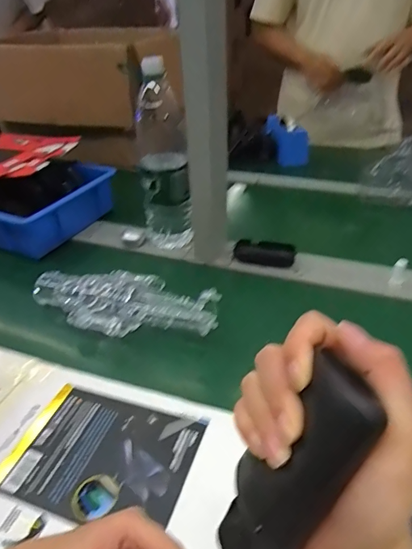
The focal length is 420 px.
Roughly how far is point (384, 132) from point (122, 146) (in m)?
0.737

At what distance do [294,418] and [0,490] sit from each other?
37.5 cm

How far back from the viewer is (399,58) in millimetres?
1044

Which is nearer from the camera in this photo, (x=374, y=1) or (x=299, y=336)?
(x=299, y=336)

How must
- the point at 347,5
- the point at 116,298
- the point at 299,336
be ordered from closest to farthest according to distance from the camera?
the point at 299,336 → the point at 116,298 → the point at 347,5

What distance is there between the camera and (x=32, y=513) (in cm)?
40.7

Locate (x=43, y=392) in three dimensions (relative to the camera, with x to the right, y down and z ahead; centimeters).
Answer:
(-20.6, 14.9, 52.5)

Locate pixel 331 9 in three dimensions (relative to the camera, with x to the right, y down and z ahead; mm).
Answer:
(337, -714, 1119)

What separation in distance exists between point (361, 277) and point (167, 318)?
369mm

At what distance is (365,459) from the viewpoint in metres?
0.172

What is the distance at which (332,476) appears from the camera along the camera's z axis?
0.579ft

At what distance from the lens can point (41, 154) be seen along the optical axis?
87.4 cm

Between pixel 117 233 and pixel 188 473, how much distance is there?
0.518 metres

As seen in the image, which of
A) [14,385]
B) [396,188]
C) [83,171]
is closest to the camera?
[14,385]

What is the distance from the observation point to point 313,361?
192 mm

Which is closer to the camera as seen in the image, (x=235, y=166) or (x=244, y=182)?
(x=244, y=182)

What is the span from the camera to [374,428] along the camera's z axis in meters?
0.171

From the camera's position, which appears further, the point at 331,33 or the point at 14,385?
the point at 331,33

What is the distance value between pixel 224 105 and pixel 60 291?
0.379 metres

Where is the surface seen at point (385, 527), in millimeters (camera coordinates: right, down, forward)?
(71, 101, 165)

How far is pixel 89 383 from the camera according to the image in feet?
1.751

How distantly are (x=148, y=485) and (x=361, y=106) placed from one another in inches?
42.87

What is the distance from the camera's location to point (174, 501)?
16.07 inches
